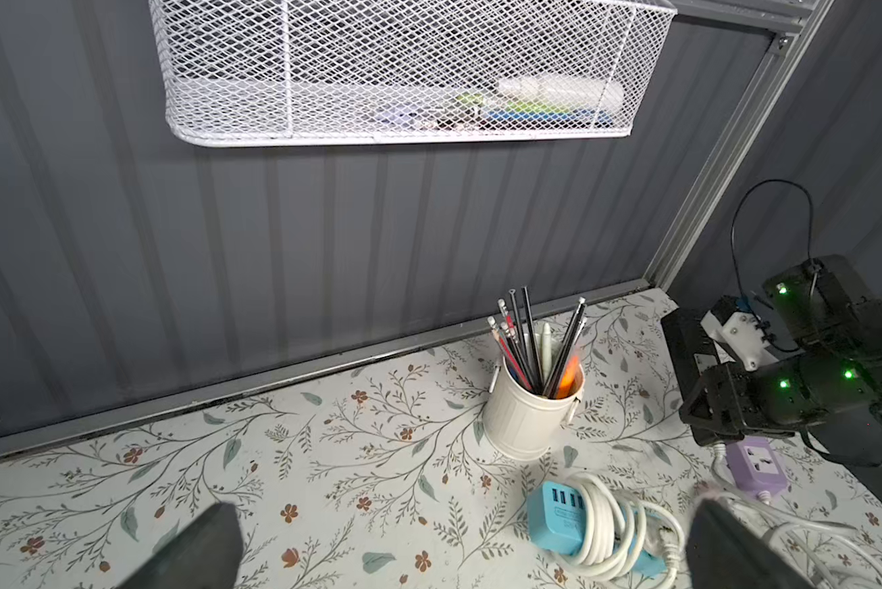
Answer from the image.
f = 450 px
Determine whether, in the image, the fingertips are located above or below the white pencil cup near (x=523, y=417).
below

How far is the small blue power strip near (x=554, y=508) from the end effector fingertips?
about 15.8 inches

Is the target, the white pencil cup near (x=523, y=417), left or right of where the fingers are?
right

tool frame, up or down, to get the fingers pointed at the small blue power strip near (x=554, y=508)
down

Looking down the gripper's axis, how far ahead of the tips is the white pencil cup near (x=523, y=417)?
about 12.5 inches

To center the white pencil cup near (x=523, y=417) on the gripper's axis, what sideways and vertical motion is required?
right by 2.7 inches / down by 11.0 inches

